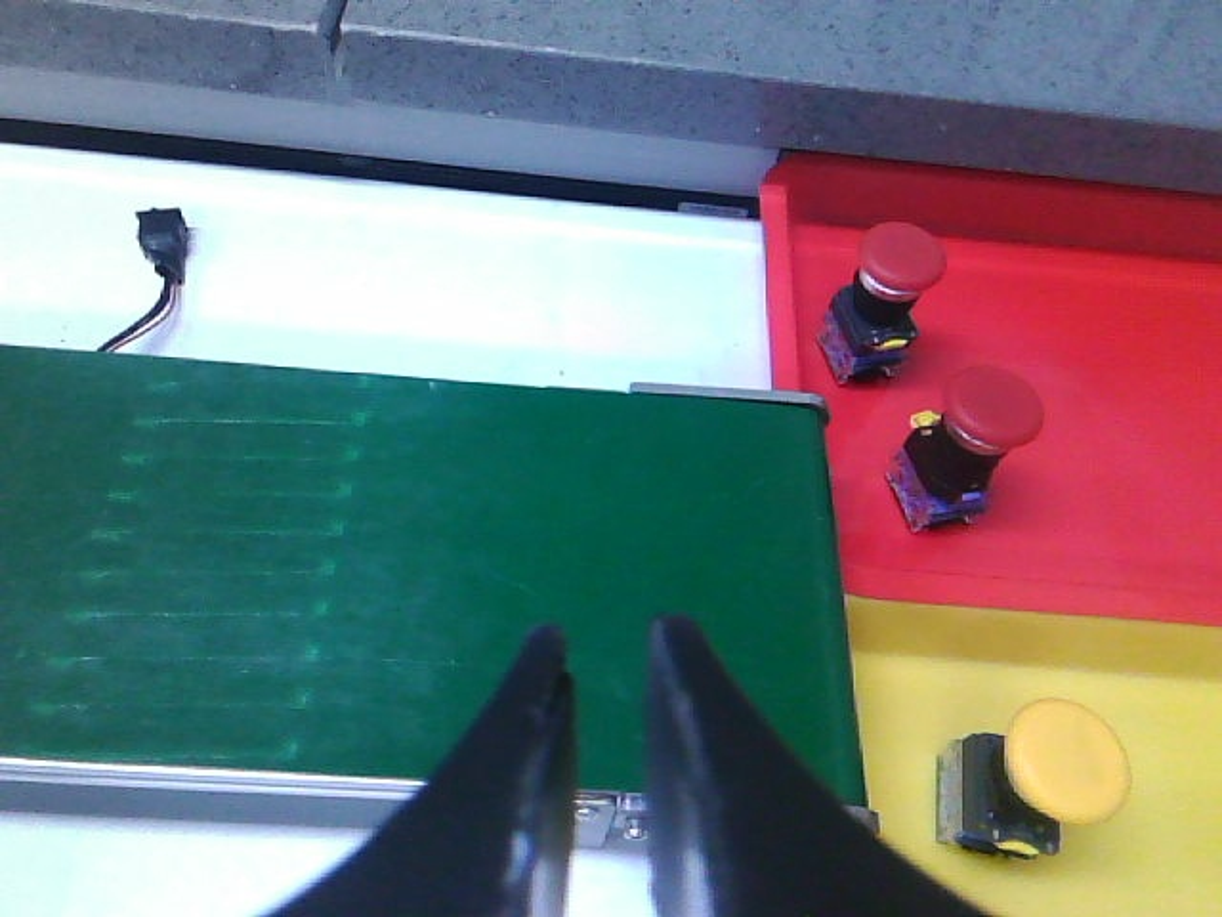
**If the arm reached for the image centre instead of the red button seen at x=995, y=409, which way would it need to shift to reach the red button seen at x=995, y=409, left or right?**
right

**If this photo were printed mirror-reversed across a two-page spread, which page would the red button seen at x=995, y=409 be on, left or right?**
left

